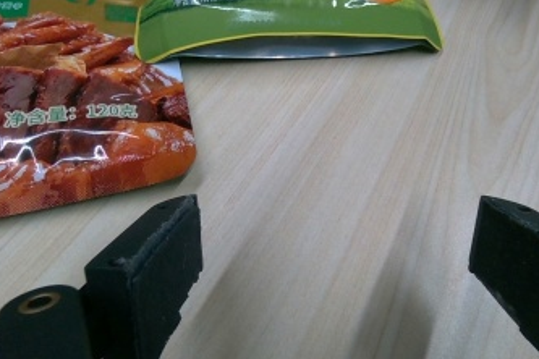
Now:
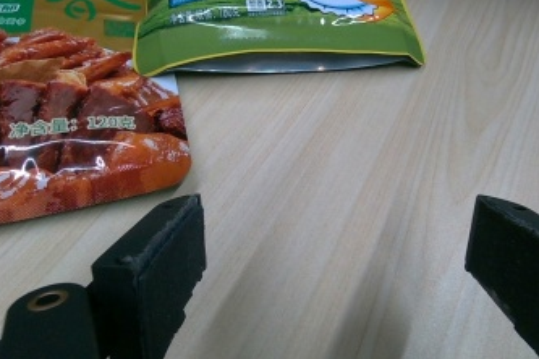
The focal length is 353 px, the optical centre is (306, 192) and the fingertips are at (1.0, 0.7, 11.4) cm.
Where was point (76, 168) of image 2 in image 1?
[75, 159]
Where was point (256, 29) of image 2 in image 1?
[264, 12]
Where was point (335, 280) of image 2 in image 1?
[350, 278]
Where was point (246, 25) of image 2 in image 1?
[254, 7]
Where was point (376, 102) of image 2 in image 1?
[391, 89]
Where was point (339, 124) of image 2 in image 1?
[352, 113]
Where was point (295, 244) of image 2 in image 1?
[307, 240]
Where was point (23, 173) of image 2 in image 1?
[19, 165]
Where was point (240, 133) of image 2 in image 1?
[248, 122]
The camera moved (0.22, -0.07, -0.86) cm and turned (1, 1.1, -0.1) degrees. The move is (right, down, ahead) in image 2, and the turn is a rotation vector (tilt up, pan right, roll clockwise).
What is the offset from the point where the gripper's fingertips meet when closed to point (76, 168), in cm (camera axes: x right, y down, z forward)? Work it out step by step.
Match in image 1: (75, 159)
Lens distortion: small
Corrected for the turn = (75, 159) rotated by (-1, -1.1, 0.1) degrees = (66, 164)
Disparity in x = 66 - 76 = -10 px
Pixels from centre = 66 - 306 = -240 px
Depth = (focal length * move right - pixels from centre * move ahead) / disparity = (353 * 0.22 - (-240) * (-0.86)) / (-10) = (77.66 - 206.4) / (-10) = -128.74 / (-10) = 12.9 cm
Right of the camera = (x - centre x) * depth / focal length = (76 - 306) * 12.9 / 353 = -8.4 cm
Down from the camera = (y - centre y) * depth / focal length = (168 - 192) * 12.9 / 353 = -0.9 cm
Offset = (right, down, depth) - fingertips = (-8.4, -0.9, 12.9) - (1.0, 0.7, 11.4) = (-9.4, -1.6, 1.5) cm
Between the fingers? no
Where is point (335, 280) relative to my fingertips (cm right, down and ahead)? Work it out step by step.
Match in image 1: (350, 278)
Lens distortion: small
Corrected for the turn = (350, 278) rotated by (-1, -1.1, 0.1) degrees = (343, 284)
Disparity in x = 343 - 335 = 8 px, too small to triangulate
Estimated depth: about 12.8 cm
Right of the camera = (x - centre x) * depth / focal length = (335 - 306) * 12.8 / 353 = 1.1 cm
Down from the camera = (y - centre y) * depth / focal length = (280 - 192) * 12.8 / 353 = 3.2 cm
Offset = (right, down, depth) - fingertips = (1.1, 3.2, 12.8) - (1.0, 0.7, 11.4) = (0.1, 2.5, 1.4) cm
Between the fingers? no
